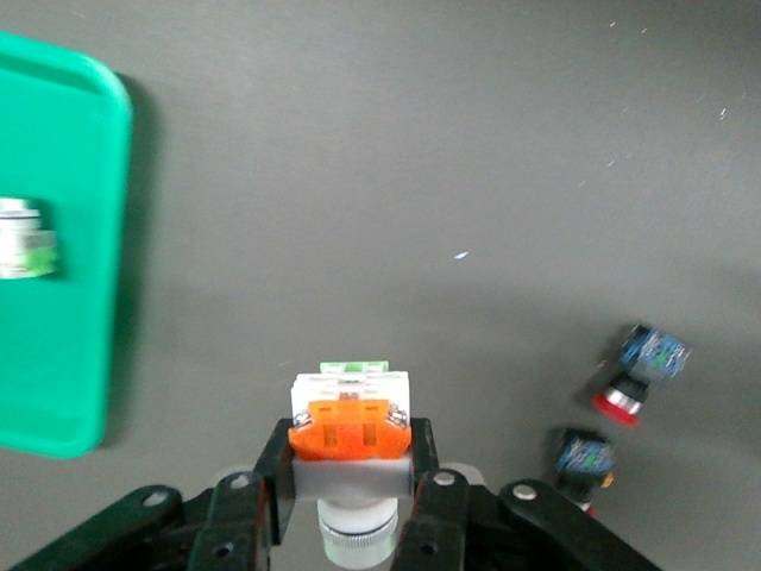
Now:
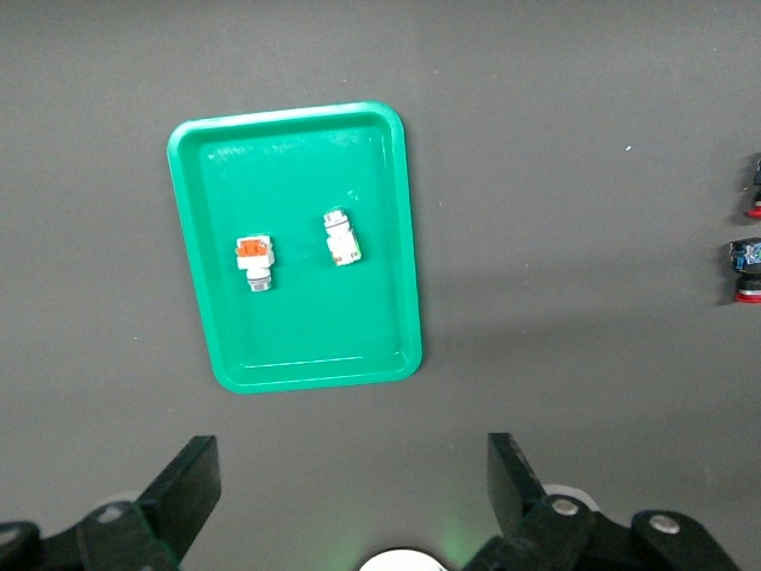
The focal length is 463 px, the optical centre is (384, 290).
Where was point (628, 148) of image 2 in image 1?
[461, 255]
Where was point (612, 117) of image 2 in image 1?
[450, 204]
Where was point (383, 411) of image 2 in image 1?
[53, 483]
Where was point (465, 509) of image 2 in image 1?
out of view
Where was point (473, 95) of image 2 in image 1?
[260, 104]
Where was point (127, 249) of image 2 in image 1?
out of view
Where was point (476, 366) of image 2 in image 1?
[188, 469]
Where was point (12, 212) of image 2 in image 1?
out of view
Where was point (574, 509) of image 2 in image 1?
on the gripper
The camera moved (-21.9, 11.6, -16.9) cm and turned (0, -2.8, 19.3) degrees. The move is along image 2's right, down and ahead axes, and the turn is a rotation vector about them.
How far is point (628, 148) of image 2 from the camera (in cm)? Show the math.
Match in image 1: (461, 255)
Lens distortion: small
Corrected for the turn = (461, 255) rotated by (0, 2.8, -19.3) degrees = (468, 227)
Parallax in x = 468 - 628 = -160 px
Pixels from centre = 468 - 384 = 84 px
Depth = (focal length * move right - pixels from centre * move ahead) / parallax = (463 * (-21.9) - 84 * (-16.9)) / (-160) = (-10139.7 - (-1419.6)) / (-160) = -8720.1 / (-160) = 54.5 cm
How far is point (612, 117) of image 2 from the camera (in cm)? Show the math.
Match in image 1: (450, 204)
Lens distortion: small
Corrected for the turn = (450, 204) rotated by (0, 2.8, -19.3) degrees = (440, 183)
Parallax in x = 440 - 612 = -172 px
Pixels from centre = 440 - 384 = 56 px
Depth = (focal length * move right - pixels from centre * move ahead) / parallax = (463 * (-21.9) - 56 * (-16.9)) / (-172) = (-10139.7 - (-946.4)) / (-172) = -9193.3 / (-172) = 53.4 cm
